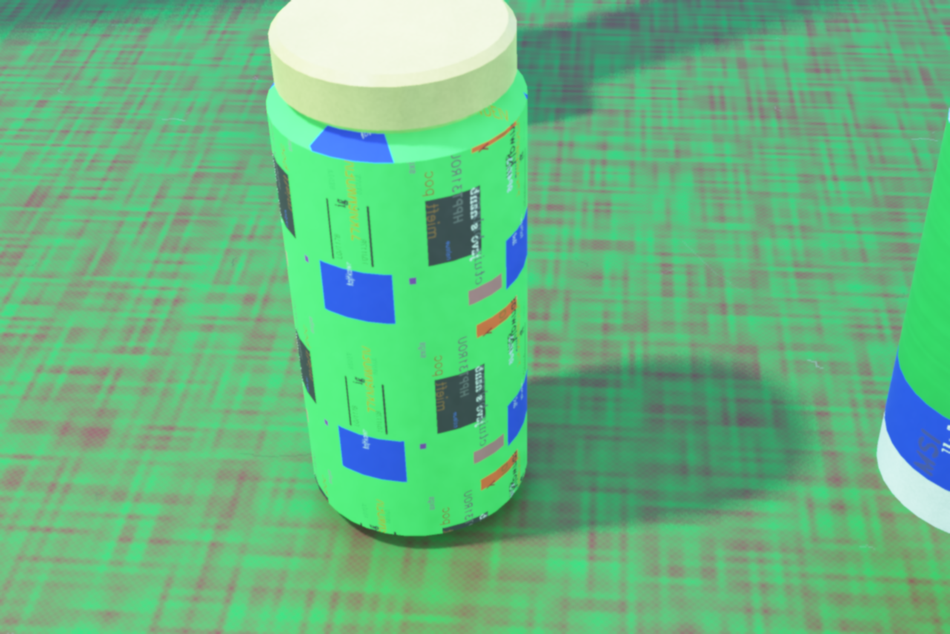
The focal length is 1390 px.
### Estimate depth: the jar at pixel [406, 252]. (in inches) Just the number.
13.0

### Depth to point [921, 453], please. (in inches) Just the number.
15.3

### Guess how far point [906, 275] is from the lens. (in inches) Just the number.
19.3

### How far away from the viewer does point [277, 347] sit in inches? Just the number.
18.4

